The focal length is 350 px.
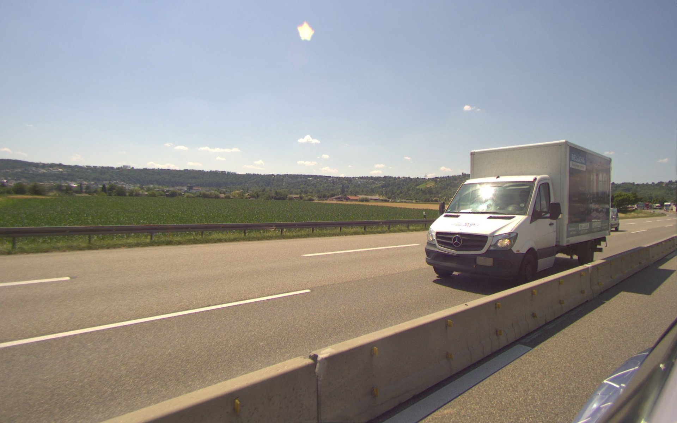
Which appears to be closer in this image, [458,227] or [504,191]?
[458,227]

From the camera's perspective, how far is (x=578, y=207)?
8.07 metres

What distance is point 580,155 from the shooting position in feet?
26.6

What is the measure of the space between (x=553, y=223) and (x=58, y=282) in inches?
392

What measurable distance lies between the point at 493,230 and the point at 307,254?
6.02 m

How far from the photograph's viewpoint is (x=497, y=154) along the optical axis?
351 inches

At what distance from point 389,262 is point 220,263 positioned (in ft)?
14.7

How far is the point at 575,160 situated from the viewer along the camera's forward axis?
787 cm

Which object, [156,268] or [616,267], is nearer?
[616,267]

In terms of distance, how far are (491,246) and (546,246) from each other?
1667 millimetres

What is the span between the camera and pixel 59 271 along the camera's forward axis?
774 centimetres

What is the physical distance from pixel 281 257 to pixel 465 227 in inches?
213

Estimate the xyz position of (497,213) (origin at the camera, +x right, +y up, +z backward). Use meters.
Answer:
(3.32, -0.11, -7.11)

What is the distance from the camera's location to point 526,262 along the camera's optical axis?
651cm

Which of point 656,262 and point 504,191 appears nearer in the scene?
point 504,191

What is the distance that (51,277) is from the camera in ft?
23.4

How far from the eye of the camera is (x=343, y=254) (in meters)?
11.2

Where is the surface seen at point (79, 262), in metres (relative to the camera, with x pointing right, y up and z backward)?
(-6.58, -1.37, -9.05)

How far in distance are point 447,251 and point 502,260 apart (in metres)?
1.08

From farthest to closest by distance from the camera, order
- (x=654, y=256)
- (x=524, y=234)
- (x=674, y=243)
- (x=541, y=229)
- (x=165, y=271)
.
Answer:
(x=674, y=243), (x=654, y=256), (x=165, y=271), (x=541, y=229), (x=524, y=234)

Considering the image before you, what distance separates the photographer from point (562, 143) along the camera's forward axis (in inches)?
307

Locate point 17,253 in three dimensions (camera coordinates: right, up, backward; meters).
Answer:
(-9.58, -1.34, -10.60)

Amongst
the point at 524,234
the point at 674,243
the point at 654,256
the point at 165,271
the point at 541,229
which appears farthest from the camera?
the point at 674,243
